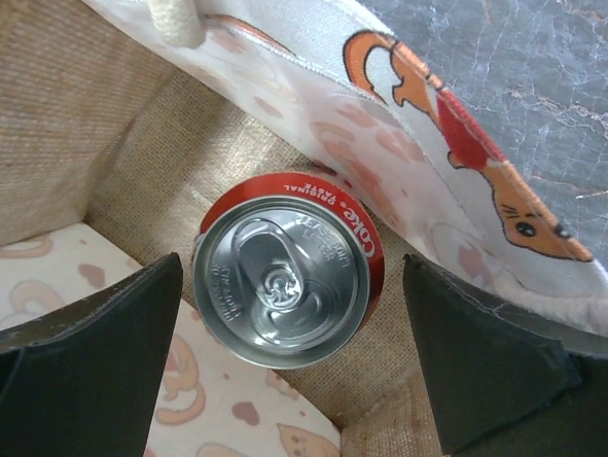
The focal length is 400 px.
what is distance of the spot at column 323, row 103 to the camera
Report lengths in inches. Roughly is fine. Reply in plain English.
The estimated depth of the spot at column 323, row 103 from the camera is 5 in.
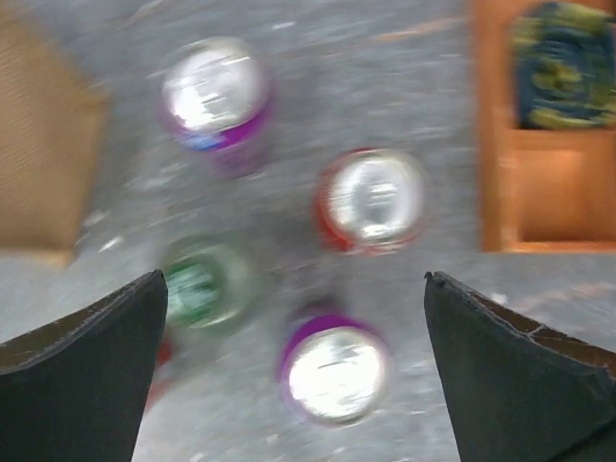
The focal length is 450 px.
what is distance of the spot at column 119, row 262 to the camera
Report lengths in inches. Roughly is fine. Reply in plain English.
The estimated depth of the spot at column 119, row 262 from the camera is 14 in.
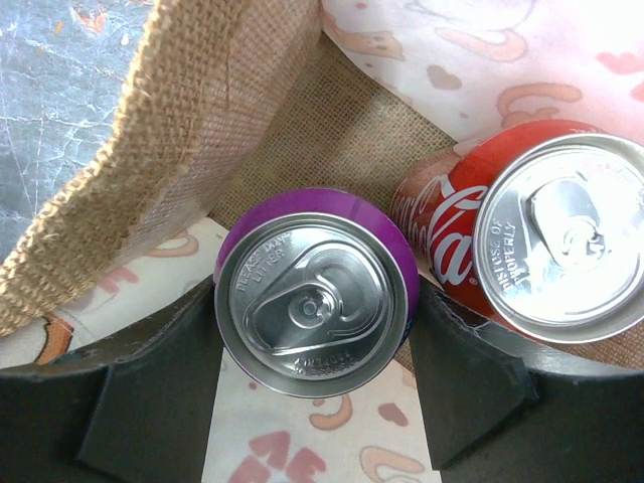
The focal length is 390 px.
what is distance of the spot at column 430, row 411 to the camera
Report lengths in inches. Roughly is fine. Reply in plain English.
The estimated depth of the spot at column 430, row 411 from the camera is 4 in.
